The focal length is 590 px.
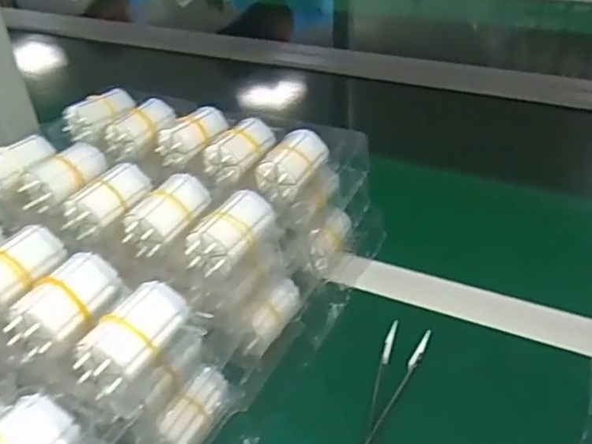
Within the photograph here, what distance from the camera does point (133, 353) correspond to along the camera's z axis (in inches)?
12.06

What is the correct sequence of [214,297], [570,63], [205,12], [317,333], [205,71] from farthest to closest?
[205,12]
[205,71]
[570,63]
[317,333]
[214,297]

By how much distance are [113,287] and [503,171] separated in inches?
35.41

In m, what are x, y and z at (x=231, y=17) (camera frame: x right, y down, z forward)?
(-0.225, -0.709, 2.046)

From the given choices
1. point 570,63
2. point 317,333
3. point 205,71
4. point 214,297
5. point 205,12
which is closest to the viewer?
point 214,297

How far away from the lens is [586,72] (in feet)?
4.41

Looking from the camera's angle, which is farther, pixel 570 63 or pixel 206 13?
pixel 206 13

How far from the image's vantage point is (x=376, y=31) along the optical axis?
4.645 ft

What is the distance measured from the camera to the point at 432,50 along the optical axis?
4.617ft

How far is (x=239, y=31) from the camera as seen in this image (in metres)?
2.08

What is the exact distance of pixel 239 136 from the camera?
1.554ft

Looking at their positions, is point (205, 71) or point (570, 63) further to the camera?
point (205, 71)

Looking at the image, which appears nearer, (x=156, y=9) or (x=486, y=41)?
(x=486, y=41)

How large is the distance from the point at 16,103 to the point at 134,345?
410 millimetres

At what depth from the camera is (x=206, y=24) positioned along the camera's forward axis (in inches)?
80.34

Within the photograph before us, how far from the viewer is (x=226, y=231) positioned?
1.226ft

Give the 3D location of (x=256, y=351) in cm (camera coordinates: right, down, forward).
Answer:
(-2.8, 9.2, 41.9)

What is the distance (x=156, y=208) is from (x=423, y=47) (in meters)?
1.16

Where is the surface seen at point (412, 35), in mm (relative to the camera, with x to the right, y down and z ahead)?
(279, -445, 1404)

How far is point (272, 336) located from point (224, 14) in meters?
1.81

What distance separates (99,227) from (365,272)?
8.92 inches

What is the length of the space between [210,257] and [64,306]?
0.301ft

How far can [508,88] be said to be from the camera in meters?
0.97
